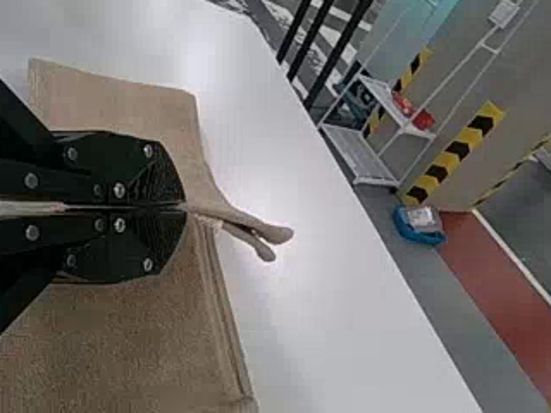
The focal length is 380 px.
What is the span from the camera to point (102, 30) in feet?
1.966

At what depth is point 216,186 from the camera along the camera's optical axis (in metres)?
0.442

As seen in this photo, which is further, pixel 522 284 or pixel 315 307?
pixel 522 284

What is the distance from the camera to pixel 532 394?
168.7 cm

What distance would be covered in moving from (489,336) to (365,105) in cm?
176.6

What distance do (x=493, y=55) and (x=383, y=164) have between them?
91.2 centimetres

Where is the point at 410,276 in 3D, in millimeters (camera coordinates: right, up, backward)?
(717, -369, -1921)

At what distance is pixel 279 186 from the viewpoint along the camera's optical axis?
1.692ft

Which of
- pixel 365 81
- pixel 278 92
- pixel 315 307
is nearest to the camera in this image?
pixel 315 307

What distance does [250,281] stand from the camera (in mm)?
380

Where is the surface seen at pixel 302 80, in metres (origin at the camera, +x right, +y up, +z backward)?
(0.228, 1.056, -3.101)

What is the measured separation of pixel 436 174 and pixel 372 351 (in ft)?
6.920

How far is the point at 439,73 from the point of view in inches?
87.09

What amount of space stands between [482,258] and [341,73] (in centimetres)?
208.4

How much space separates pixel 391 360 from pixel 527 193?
182.95 inches

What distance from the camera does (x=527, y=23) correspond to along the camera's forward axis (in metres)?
1.771

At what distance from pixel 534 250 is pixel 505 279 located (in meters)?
0.888

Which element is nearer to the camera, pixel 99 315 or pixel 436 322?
pixel 99 315

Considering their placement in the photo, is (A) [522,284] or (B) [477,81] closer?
(B) [477,81]

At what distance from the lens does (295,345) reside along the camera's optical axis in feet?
1.140

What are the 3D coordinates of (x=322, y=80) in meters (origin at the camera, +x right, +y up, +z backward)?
(0.316, 0.834, -2.436)

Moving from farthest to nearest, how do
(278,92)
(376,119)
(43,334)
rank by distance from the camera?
1. (376,119)
2. (278,92)
3. (43,334)

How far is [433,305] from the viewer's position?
183.2 cm
